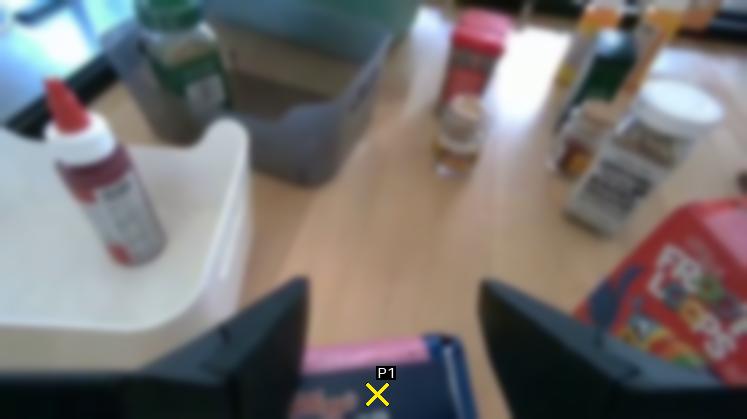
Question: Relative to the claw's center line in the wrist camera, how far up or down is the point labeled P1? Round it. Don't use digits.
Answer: two centimetres down

